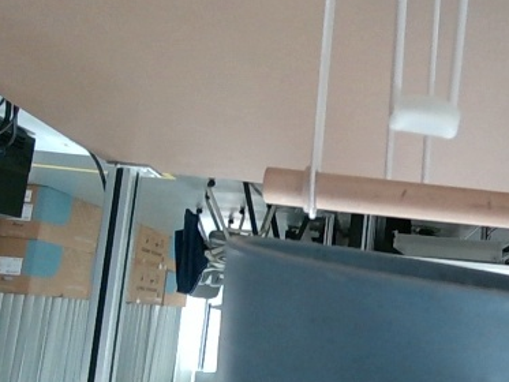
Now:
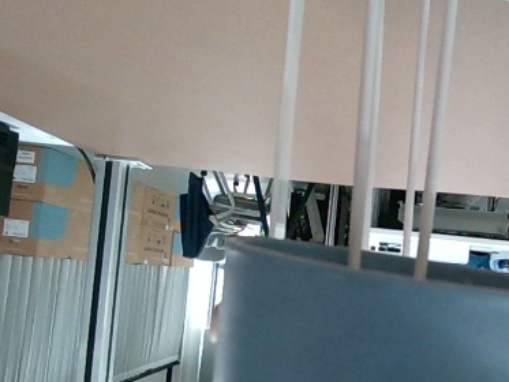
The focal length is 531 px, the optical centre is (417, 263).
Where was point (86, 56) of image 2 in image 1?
[119, 40]
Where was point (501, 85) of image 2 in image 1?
[501, 62]
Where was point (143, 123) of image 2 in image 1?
[161, 120]
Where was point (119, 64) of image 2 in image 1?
[148, 49]
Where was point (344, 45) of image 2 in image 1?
[360, 20]
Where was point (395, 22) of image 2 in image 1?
out of view
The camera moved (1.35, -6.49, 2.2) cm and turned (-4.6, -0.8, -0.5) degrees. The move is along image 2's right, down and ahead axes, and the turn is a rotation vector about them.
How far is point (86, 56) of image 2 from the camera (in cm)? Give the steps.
Same point in image 1: (119, 40)
Lens distortion: small
Corrected for the turn = (119, 40) rotated by (4.6, 0.8, 0.5) degrees = (120, -13)
Parallax in y = -13 - 56 = -69 px
Pixels from centre = -13 - 263 = -276 px
Depth = (focal length * move down - pixels from centre * move ahead) / parallax = (531 * (-6.49) - (-276) * 2.2) / (-69) = (-3446.19 - (-607.2)) / (-69) = -2838.99 / (-69) = 41.1 cm
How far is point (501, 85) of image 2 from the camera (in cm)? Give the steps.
Same point in image 1: (501, 62)
Lens distortion: small
Corrected for the turn = (501, 62) rotated by (4.6, 0.8, 0.5) degrees = (514, 12)
Parallax in y = 12 - 85 = -73 px
Pixels from centre = 12 - 263 = -251 px
Depth = (focal length * move down - pixels from centre * move ahead) / parallax = (531 * (-6.49) - (-251) * 2.2) / (-73) = (-3446.19 - (-552.2)) / (-73) = -2893.99 / (-73) = 39.6 cm
